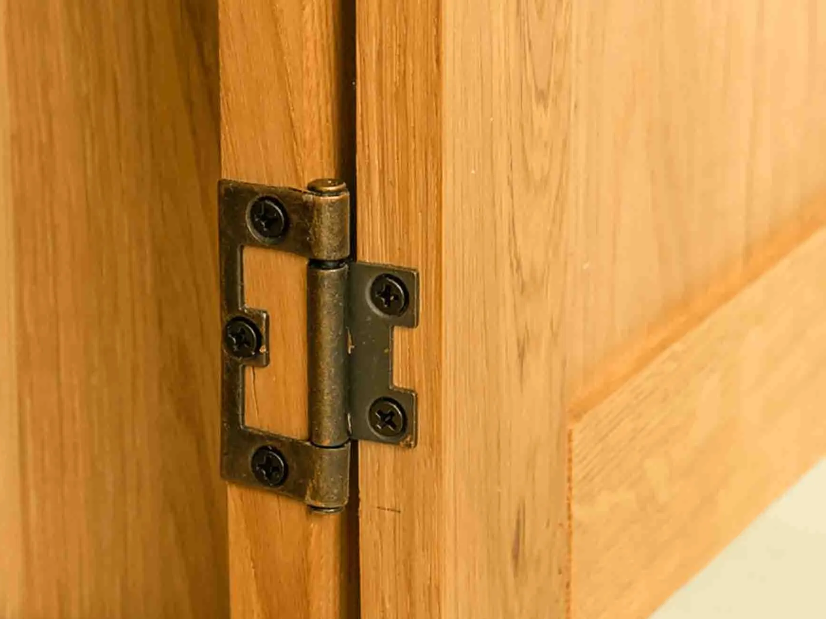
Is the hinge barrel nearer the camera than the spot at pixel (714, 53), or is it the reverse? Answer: the hinge barrel
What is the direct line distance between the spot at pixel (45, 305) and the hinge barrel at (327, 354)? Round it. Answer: 4 in
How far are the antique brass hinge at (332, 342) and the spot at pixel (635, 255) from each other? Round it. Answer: 4 in
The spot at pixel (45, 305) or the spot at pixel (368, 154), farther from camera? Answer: the spot at pixel (45, 305)
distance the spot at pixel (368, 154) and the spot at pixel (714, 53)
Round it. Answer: 6 in
